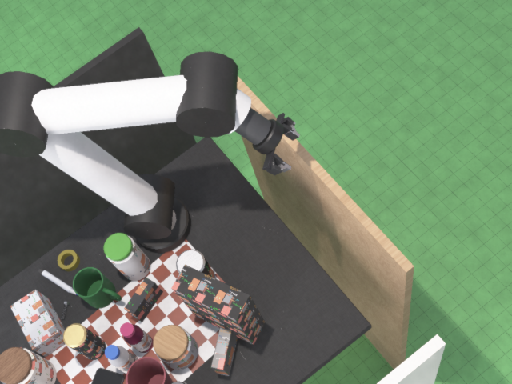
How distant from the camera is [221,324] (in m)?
1.662

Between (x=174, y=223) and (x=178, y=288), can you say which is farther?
(x=174, y=223)

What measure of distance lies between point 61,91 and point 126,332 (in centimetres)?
55.2

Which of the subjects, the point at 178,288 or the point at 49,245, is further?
the point at 49,245

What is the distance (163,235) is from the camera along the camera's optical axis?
1.753 metres

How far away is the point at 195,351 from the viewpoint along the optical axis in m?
1.686

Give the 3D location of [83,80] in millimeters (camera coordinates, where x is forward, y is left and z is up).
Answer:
(1840, 418, 271)

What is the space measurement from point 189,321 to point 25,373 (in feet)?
1.225

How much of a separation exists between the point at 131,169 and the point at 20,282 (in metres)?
0.527

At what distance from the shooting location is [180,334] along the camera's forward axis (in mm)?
1636

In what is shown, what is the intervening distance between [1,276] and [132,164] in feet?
1.662

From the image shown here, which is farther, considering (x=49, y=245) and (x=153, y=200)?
(x=49, y=245)

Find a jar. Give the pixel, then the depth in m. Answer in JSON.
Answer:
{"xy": [25, 367], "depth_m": 1.612}

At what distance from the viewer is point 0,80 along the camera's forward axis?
136.1 centimetres

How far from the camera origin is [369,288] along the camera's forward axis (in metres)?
1.912

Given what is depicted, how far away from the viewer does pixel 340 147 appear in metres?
2.784

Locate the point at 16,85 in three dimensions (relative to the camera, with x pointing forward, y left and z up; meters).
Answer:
(1.344, 0.425, 0.189)

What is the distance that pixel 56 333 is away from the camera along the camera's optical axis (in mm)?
1702
